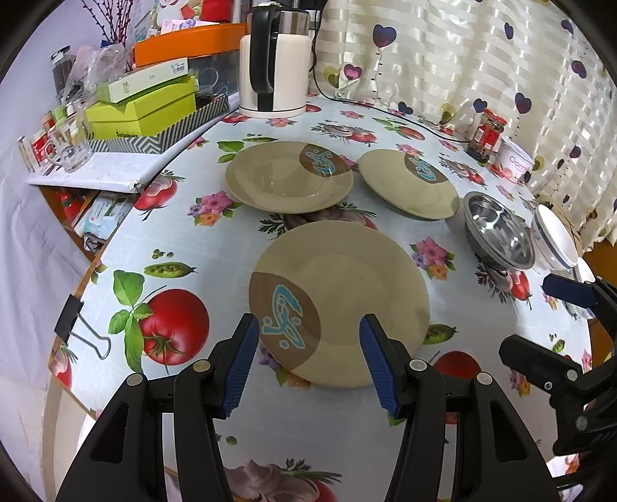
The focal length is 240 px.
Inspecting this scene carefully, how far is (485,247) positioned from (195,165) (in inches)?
14.96

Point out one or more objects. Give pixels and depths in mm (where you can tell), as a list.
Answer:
- striped tray [162, 135]: 293 mm
- orange bin [189, 39]

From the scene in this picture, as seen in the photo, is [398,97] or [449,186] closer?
[449,186]

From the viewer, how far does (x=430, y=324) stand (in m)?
0.18

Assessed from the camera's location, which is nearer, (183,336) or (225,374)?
(225,374)

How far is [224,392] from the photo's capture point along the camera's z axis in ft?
0.22

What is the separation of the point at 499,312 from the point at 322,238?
0.22m

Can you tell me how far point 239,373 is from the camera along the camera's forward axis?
8.4 centimetres

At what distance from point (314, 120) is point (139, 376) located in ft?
1.56

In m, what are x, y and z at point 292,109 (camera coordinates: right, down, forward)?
(-0.027, -0.293, 0.399)

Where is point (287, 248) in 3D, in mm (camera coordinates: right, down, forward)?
(-17, -9, 205)

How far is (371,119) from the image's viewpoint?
0.46 meters

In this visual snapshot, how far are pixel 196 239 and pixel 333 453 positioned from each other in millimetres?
219

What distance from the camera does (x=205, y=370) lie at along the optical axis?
7.3 cm

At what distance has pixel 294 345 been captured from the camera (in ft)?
0.52

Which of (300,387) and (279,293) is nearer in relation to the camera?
(300,387)

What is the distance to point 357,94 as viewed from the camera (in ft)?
1.69

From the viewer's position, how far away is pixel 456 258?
232 millimetres
